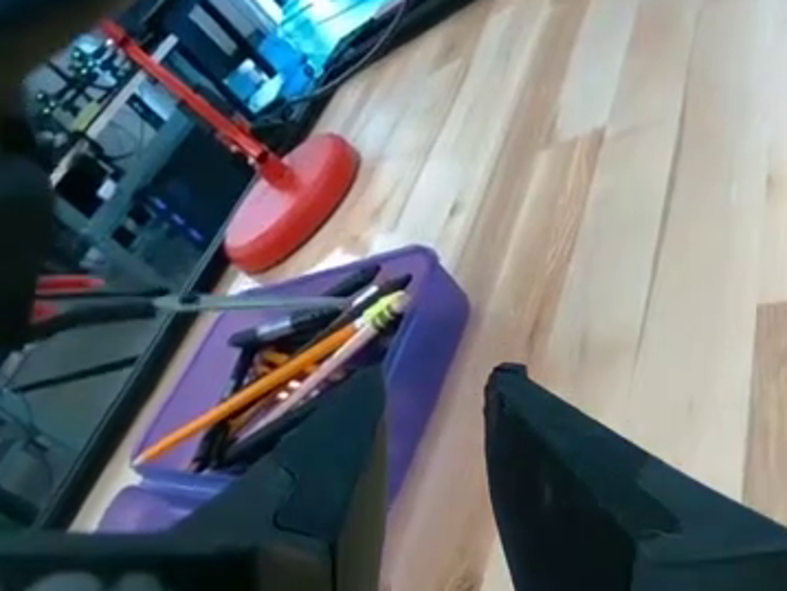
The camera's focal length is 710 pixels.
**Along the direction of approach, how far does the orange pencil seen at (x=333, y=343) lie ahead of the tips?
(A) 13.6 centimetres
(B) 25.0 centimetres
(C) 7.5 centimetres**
B

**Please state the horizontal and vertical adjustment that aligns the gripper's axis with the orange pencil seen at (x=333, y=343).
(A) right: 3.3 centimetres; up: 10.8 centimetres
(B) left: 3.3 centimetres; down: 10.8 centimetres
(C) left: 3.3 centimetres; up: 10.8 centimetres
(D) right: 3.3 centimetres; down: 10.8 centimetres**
B

